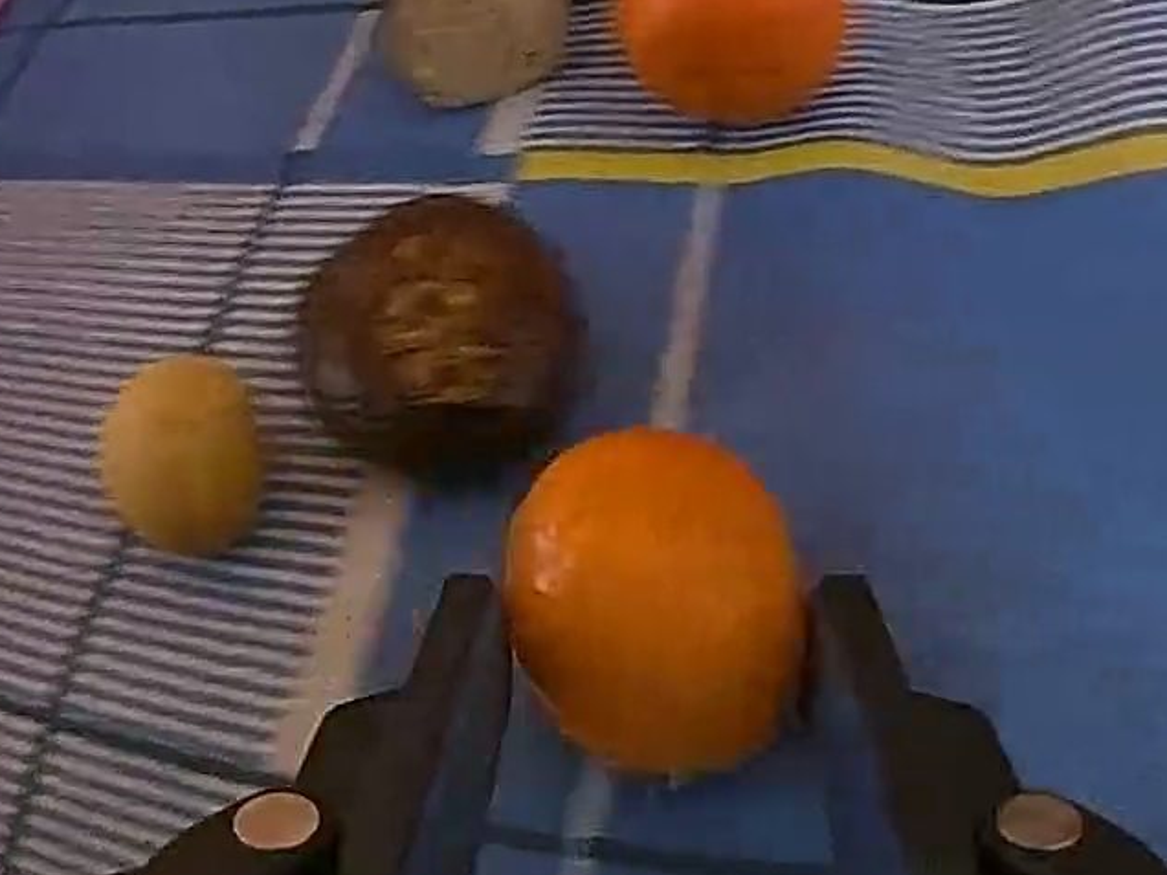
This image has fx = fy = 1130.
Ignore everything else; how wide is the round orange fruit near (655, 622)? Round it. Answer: 3 cm.
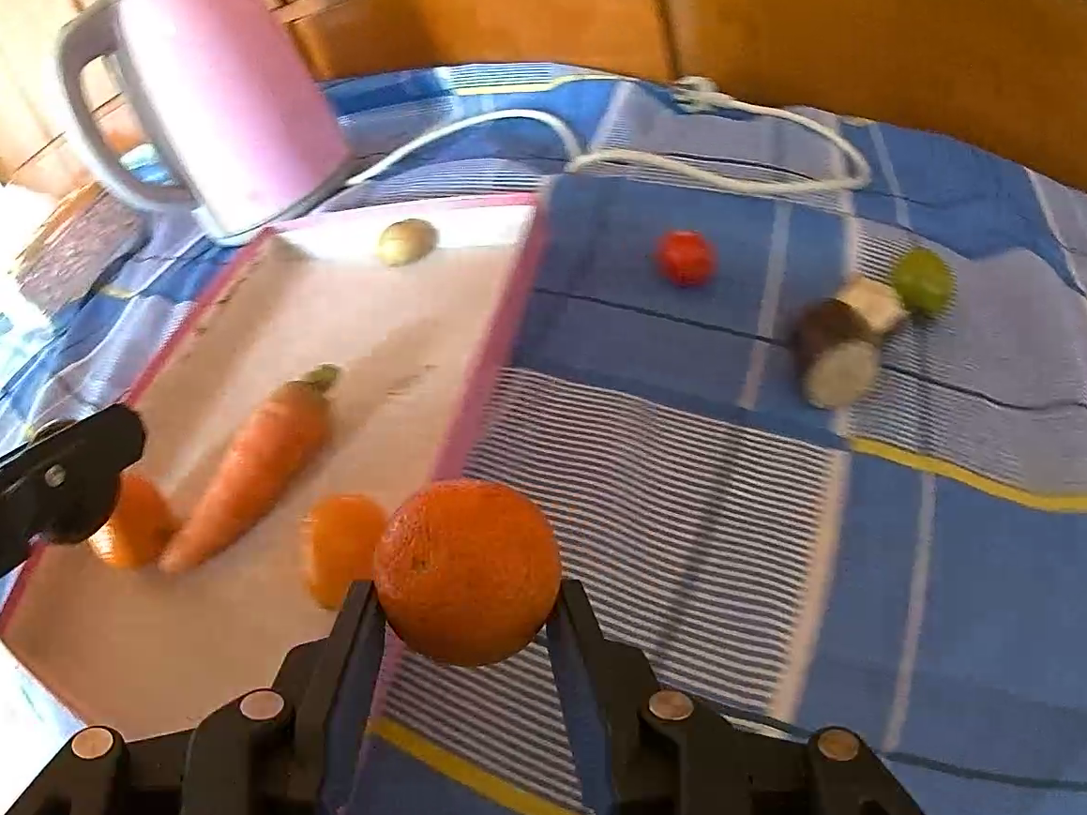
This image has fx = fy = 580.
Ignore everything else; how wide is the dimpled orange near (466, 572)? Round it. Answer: 4 cm.
